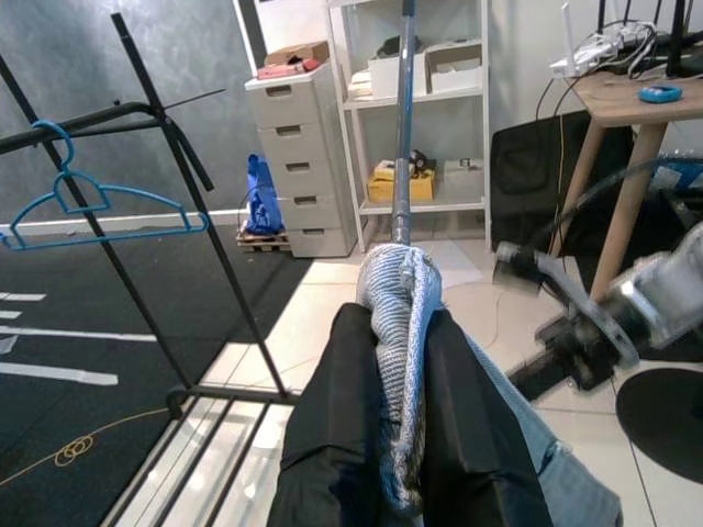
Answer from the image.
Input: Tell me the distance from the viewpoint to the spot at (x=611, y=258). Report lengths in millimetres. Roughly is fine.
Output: The distance between the lens and the spot at (x=611, y=258) is 1014 millimetres.
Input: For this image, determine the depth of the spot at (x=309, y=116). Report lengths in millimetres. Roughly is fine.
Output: From the viewpoint of this photo, the spot at (x=309, y=116) is 1490 millimetres away.
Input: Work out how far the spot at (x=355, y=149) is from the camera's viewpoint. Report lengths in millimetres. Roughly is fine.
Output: The spot at (x=355, y=149) is at a depth of 1751 millimetres.
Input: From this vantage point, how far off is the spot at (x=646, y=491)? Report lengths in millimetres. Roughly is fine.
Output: The distance between the lens and the spot at (x=646, y=491) is 911 millimetres.
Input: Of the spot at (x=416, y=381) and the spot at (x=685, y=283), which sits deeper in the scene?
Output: Looking at the spot at (x=416, y=381) and the spot at (x=685, y=283), the one further back is the spot at (x=685, y=283).
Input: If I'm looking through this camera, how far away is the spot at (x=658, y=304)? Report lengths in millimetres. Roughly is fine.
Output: The camera is separated from the spot at (x=658, y=304) by 344 millimetres.
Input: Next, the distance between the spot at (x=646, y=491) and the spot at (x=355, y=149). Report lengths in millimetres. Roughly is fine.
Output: distance from the spot at (x=646, y=491) to the spot at (x=355, y=149) is roughly 1379 millimetres
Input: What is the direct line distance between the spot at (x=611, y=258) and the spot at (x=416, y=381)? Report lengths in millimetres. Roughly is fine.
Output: The estimated distance from the spot at (x=416, y=381) to the spot at (x=611, y=258) is 1103 millimetres.
